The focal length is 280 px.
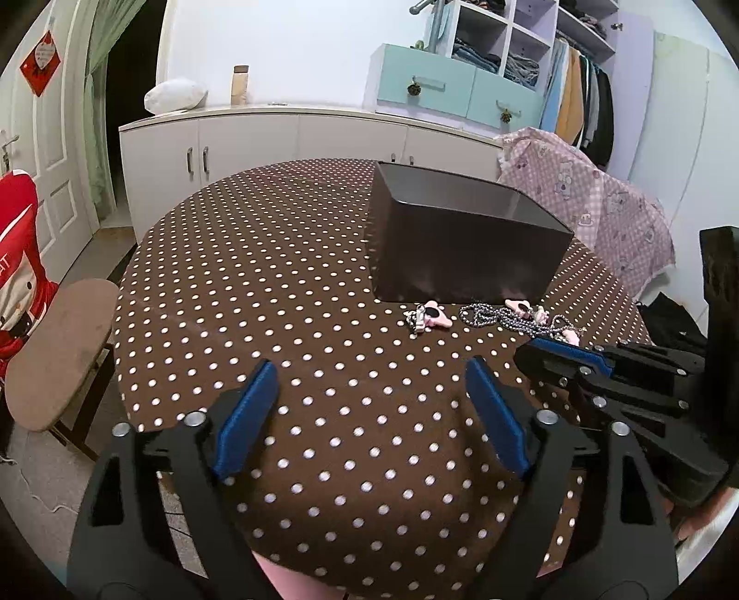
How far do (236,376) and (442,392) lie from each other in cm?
10.1

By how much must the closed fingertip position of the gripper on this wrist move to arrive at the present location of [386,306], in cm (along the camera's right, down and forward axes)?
(1.0, -2.2, 4.9)

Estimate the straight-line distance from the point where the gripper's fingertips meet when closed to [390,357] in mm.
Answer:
20

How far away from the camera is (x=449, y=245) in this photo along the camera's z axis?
0.532 feet

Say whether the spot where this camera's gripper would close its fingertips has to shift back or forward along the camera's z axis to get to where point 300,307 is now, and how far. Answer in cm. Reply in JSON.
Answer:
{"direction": "forward", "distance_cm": 3.6}

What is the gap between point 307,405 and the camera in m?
0.117

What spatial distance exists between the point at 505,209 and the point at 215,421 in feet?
0.904

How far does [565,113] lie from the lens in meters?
0.856

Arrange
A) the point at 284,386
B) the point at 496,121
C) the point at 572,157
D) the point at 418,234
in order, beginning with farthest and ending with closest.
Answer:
the point at 496,121
the point at 572,157
the point at 418,234
the point at 284,386

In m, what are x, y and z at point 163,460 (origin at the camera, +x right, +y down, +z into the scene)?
(-0.058, 0.049, 0.052)

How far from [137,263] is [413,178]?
0.782 ft

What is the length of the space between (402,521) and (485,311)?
0.472 feet

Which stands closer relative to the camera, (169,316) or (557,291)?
(169,316)

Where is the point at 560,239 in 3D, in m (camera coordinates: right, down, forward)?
(0.133, -0.033, 0.168)

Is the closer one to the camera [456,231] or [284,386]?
[284,386]

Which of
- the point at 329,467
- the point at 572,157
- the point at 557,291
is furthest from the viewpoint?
the point at 572,157

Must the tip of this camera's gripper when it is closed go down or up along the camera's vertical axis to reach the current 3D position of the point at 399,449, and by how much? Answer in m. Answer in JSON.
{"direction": "down", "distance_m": 0.035}

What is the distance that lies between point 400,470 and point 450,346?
8.0 cm

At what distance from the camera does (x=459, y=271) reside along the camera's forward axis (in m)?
0.175

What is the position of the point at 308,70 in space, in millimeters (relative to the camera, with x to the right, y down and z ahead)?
(-295, -1005, 1030)

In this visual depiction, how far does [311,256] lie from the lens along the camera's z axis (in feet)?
0.694

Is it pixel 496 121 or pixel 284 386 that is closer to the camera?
pixel 284 386

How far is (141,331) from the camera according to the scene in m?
0.125

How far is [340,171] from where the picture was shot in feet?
1.323

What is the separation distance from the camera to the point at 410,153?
94.5 centimetres

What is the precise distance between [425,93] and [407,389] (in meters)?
1.096

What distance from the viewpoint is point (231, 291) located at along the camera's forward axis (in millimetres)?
167
